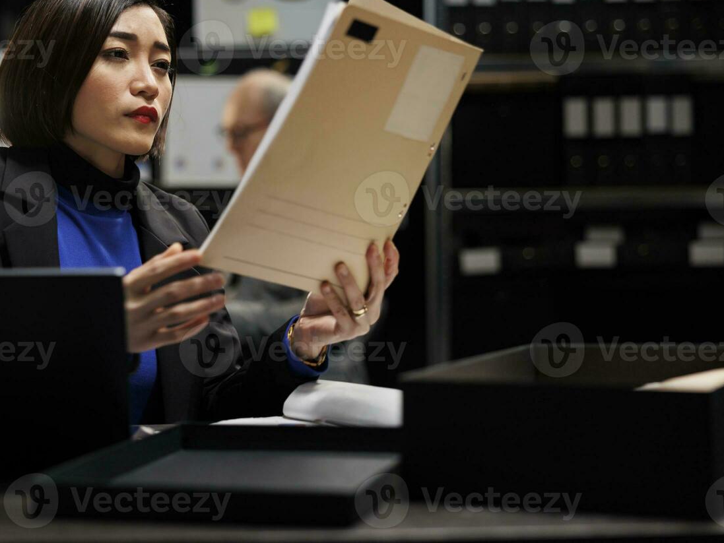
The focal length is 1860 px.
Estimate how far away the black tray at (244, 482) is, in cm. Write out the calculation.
Edges: (47, 473), (390, 473)
True size ≈ 29.1 cm
Size in the image = 390 − 47 = 343 px
Depth = focal length × true size ÷ size in the image = 1860 × 29.1 ÷ 343 = 157.8 cm
